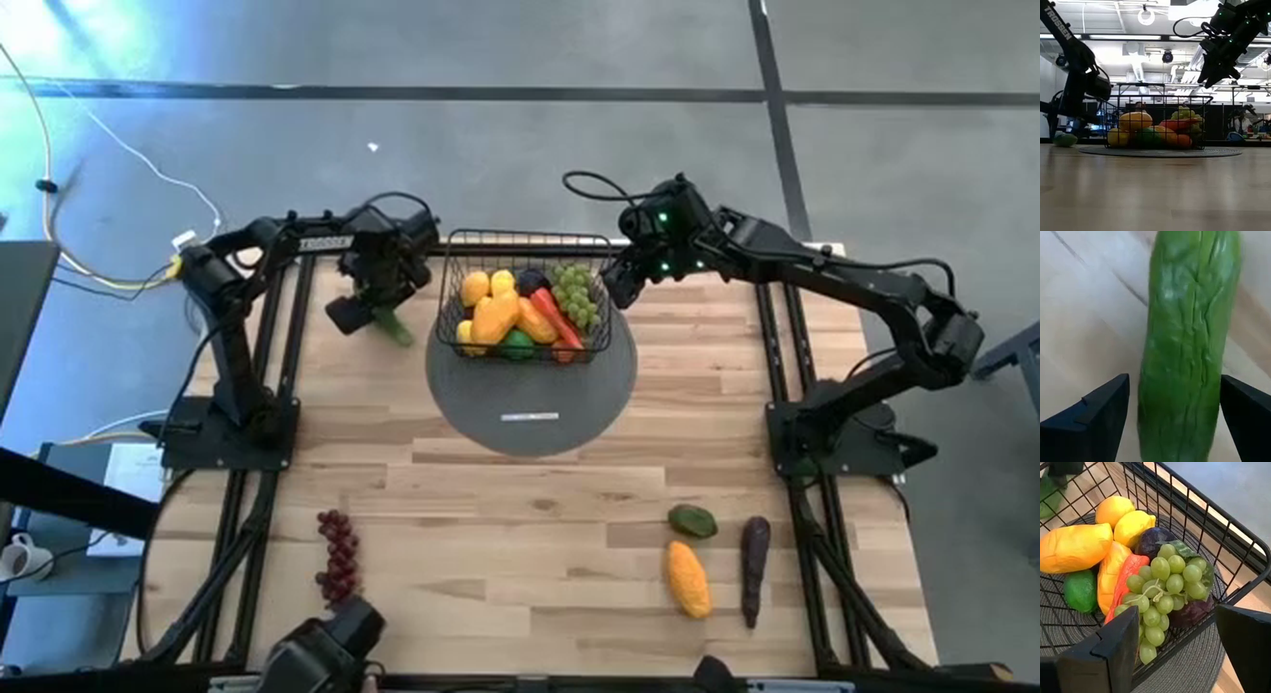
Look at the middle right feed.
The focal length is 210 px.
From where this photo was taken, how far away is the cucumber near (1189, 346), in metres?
The depth is 0.084 m.

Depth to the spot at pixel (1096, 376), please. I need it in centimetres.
Roughly 11.9 cm.

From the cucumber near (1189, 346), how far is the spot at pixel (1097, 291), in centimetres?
Looks like 5.7 cm.

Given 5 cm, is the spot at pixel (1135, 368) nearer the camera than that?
Nope

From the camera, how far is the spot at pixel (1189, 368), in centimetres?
Maybe 8.6 cm.

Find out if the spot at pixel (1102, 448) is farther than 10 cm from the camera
Nope

